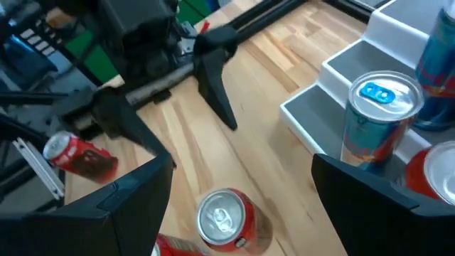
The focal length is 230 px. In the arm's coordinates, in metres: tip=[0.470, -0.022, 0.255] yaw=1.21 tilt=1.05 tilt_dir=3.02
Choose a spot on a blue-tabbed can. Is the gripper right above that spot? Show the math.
Blue-tabbed can: pixel (435, 70)
Spot straight below the gripper: (312, 249)
Offset right in the picture ≈ 0.140 m
Offset up in the picture ≈ 0.102 m
Picture right, in the arm's axes = (cos(yaw), sin(yaw)) = (cos(1.21), sin(1.21)) = (0.353, 0.936)
Picture up, in the arm's axes = (-sin(yaw), cos(yaw)) = (-0.936, 0.353)
Move = offset right × picture right + offset up × picture up = 0.140 × (0.353, 0.936) + 0.102 × (-0.936, 0.353) = (-0.046, 0.167) m
Target = tip + move = (0.470, -0.022) + (-0.046, 0.167) = (0.424, 0.145) m
Length of the move = √((-0.046)² + 0.167²) = 0.173 m
Lined up (within 0.02 m)? 0.173 ≥ 0.02, so no
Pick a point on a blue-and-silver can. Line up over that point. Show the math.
Blue-and-silver can: pixel (384, 104)
Spot straight below the gripper: (312, 249)
Offset right in the picture ≈ 0.091 m
Offset up in the picture ≈ 0.073 m
Picture right, in the arm's axes = (cos(yaw), sin(yaw)) = (cos(1.21), sin(1.21)) = (0.353, 0.936)
Picture up, in the arm's axes = (-sin(yaw), cos(yaw)) = (-0.936, 0.353)
Move = offset right × picture right + offset up × picture up = 0.091 × (0.353, 0.936) + 0.073 × (-0.936, 0.353) = (-0.036, 0.111) m
Target = tip + move = (0.470, -0.022) + (-0.036, 0.111) = (0.434, 0.089) m
Length of the move = √((-0.036)² + 0.111²) = 0.117 m
Lined up to begin with (within 0.02 m)? 0.117 ≥ 0.02, so no
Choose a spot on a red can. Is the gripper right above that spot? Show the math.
Red can: pixel (86, 160)
Spot straight below the gripper: (312, 249)
Offset right in the picture ≈ -0.350 m
Offset up in the picture ≈ 0.150 m
Picture right, in the arm's axes = (cos(yaw), sin(yaw)) = (cos(1.21), sin(1.21)) = (0.353, 0.936)
Picture up, in the arm's axes = (-sin(yaw), cos(yaw)) = (-0.936, 0.353)
Move = offset right × picture right + offset up × picture up = -0.350 × (0.353, 0.936) + 0.150 × (-0.936, 0.353) = (-0.264, -0.275) m
Target = tip + move = (0.470, -0.022) + (-0.264, -0.275) = (0.206, -0.297) m
Length of the move = √((-0.264)² + (-0.275)²) = 0.381 m
Lined up (within 0.02 m)? 0.381 ≥ 0.02, so no
